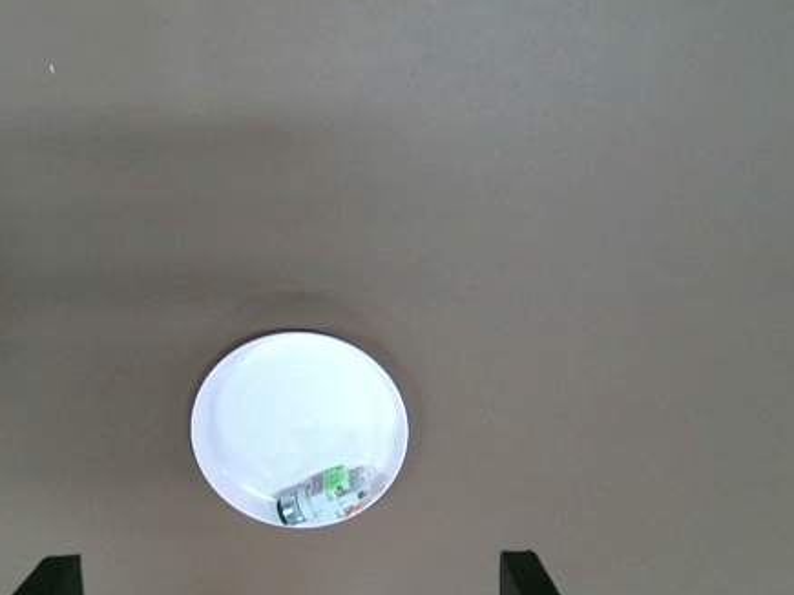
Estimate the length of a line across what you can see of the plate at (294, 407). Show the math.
True size ≈ 18.5 cm
Edges: (190, 428), (407, 428)
Apparent size = 407 − 190 = 217 px
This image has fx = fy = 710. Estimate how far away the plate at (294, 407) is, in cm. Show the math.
Distance from the camera = focal length × true size ÷ apparent size = 710 × 18.5 ÷ 217 = 60.5 cm
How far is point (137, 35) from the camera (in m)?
0.522
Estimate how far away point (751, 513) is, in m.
0.643
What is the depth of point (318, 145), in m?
0.545
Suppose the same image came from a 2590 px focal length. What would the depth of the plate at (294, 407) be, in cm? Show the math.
Distance from the camera = focal length × true size ÷ apparent size = 2590 × 18.5 ÷ 217 = 220.8 cm
